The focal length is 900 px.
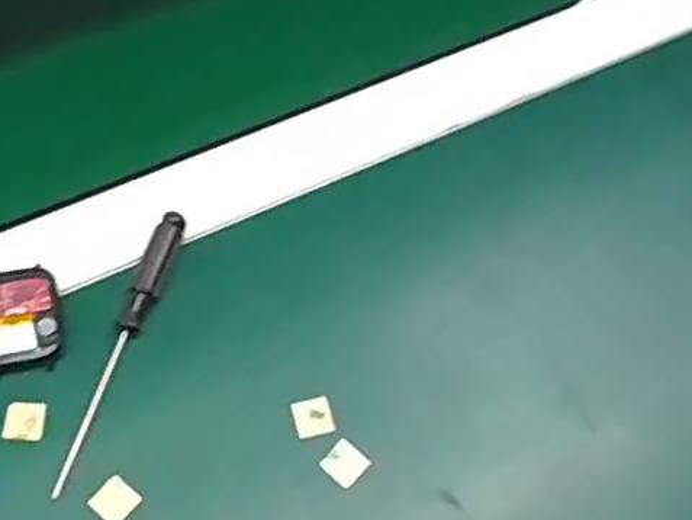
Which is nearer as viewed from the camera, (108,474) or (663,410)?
(108,474)

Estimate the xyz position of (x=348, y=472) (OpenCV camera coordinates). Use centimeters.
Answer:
(0.1, 8.7, 37.4)

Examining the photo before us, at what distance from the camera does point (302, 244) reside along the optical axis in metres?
0.415

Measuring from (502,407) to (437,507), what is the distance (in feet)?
0.189

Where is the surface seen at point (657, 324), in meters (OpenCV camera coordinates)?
(0.148, 0.031, 0.447)

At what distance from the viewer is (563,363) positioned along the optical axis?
425 millimetres

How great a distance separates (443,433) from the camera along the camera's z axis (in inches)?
15.40

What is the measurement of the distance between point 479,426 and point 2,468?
202 mm

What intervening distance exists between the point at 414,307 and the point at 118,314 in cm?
13.5

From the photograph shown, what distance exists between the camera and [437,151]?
442mm

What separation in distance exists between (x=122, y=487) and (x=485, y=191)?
0.733ft

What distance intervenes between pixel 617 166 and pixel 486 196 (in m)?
0.075

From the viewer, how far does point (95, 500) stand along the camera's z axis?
35.5cm

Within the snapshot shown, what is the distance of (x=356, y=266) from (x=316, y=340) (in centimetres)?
4.3

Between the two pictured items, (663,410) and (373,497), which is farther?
(663,410)

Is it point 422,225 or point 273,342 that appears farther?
point 422,225

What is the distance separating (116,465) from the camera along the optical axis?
0.363m

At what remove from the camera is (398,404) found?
0.393 meters

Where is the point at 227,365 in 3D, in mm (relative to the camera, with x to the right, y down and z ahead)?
(-52, 45, 386)

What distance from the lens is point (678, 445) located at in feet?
1.396

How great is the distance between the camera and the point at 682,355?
445 millimetres
